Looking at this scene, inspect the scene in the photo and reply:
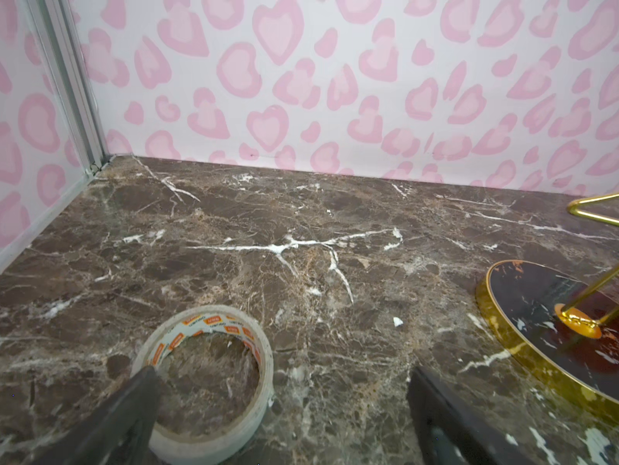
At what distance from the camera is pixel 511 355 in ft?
0.849

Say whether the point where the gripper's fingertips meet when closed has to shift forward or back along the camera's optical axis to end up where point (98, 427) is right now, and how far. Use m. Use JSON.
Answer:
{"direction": "back", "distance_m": 0.033}

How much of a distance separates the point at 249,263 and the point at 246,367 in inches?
4.15

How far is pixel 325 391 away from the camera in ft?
0.648

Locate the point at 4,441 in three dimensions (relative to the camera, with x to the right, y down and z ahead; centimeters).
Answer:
(-18.0, 11.5, 13.3)

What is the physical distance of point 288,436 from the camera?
17.1 cm

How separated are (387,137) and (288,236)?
298 millimetres

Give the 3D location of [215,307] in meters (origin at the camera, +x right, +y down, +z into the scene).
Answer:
(-0.077, 0.056, 0.201)

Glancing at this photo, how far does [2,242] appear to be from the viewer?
10.58 inches

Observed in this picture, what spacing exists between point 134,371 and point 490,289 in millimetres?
329

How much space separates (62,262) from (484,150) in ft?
2.255

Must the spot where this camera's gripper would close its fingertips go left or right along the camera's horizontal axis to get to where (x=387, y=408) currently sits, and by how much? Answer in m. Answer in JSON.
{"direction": "right", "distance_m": 0.068}

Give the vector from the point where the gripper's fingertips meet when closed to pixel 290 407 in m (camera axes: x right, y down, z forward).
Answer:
(-0.003, 0.065, 0.091)

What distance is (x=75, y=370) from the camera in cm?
16.7

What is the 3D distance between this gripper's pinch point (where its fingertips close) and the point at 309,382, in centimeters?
12.1

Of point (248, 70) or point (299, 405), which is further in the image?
point (248, 70)

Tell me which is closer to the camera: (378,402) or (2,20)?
(378,402)

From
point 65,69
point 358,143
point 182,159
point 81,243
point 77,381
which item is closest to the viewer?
point 77,381

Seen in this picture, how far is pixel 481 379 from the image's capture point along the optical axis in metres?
0.234

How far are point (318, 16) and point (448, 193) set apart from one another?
350 millimetres

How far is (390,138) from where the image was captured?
50.3cm

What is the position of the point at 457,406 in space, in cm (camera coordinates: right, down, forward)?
(4.0, 4.4, 7.6)

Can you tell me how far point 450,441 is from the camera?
0.077 meters

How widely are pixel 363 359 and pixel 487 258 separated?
0.810 ft

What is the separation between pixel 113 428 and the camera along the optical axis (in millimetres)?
64

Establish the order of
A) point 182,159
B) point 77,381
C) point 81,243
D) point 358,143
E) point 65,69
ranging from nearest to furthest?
point 77,381 < point 81,243 < point 65,69 < point 182,159 < point 358,143

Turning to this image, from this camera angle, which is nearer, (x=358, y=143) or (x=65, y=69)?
(x=65, y=69)
